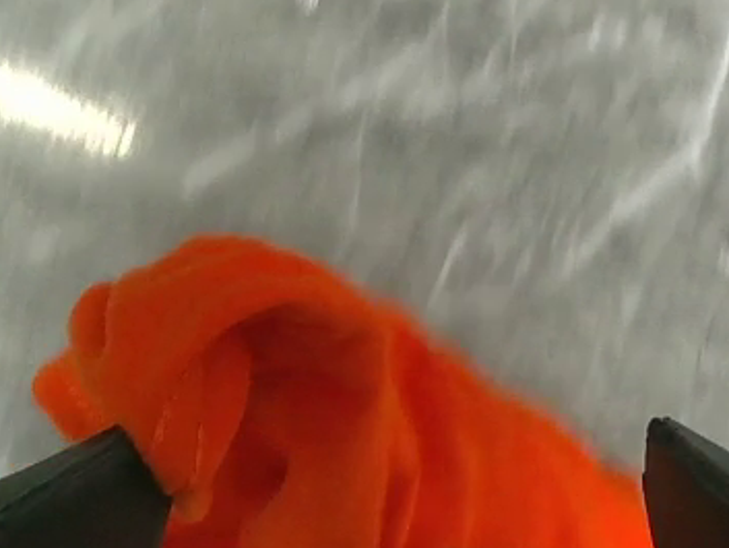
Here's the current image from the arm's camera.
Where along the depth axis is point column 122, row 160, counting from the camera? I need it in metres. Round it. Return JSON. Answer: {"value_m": 0.23}
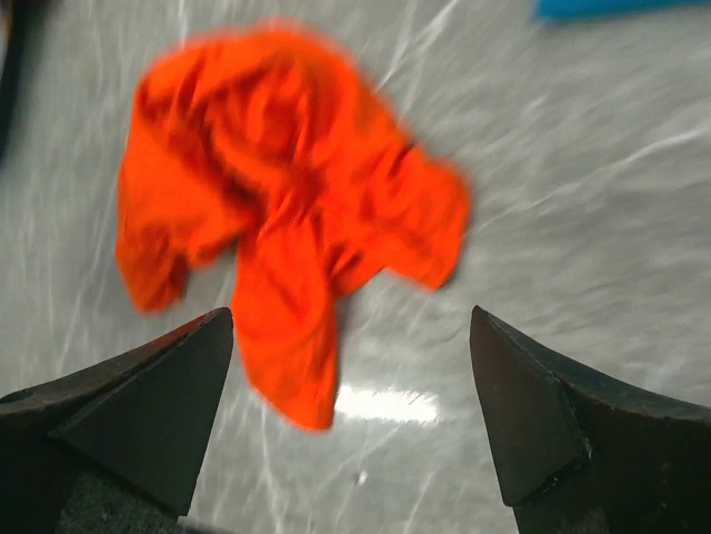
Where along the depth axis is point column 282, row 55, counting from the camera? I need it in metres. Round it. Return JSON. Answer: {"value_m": 0.34}
